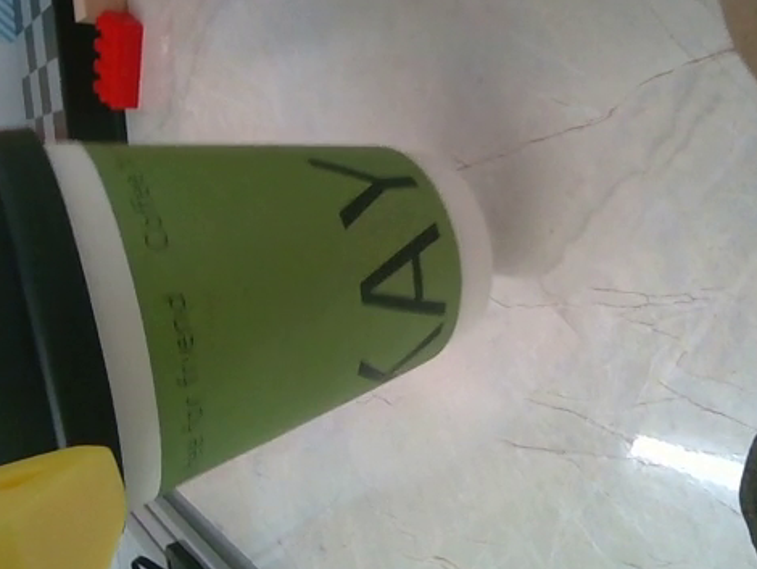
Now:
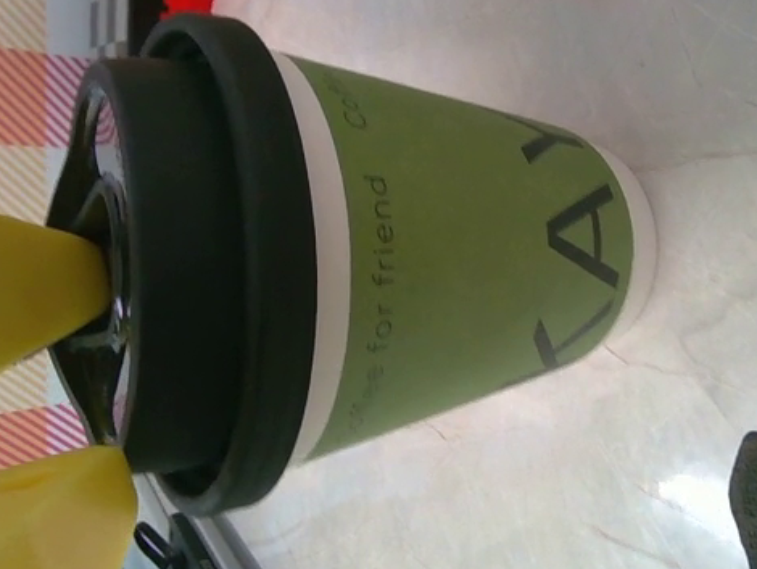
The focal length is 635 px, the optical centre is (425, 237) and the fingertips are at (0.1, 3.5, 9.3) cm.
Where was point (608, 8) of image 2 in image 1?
[451, 41]
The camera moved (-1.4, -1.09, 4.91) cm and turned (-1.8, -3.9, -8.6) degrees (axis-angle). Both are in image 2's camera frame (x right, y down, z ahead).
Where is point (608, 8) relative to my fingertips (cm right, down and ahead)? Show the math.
Same point in image 1: (451, 41)
Lens distortion: small
Without the rotation = (451, 41) rotated by (1.8, 3.9, 8.6) degrees = (526, 27)
Parallax in x = 526 - 608 = -82 px
Pixels from centre = 526 - 425 = 101 px
Depth = (focal length × move right - pixels from centre × move ahead) / parallax = (635 × (-1.4) - 101 × 4.91) / (-82) = (-889 - 495.91) / (-82) = -1384.91 / (-82) = 16.9 cm
Right of the camera = (x - centre x) × depth / focal length = (608 - 425) × 16.9 / 635 = 4.9 cm
Down from the camera = (y - centre y) × depth / focal length = (8 - 237) × 16.9 / 635 = -6.1 cm
Offset = (right, down, depth) - fingertips = (4.9, -6.1, 16.9) - (0.1, 3.5, 9.3) = (4.8, -9.6, 7.6) cm
Between the fingers? no
